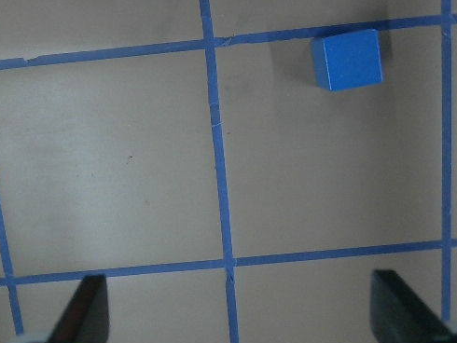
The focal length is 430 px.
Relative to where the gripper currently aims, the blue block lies 4.5 inches to the right and 3.8 inches up.
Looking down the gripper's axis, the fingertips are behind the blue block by 9.4 inches.
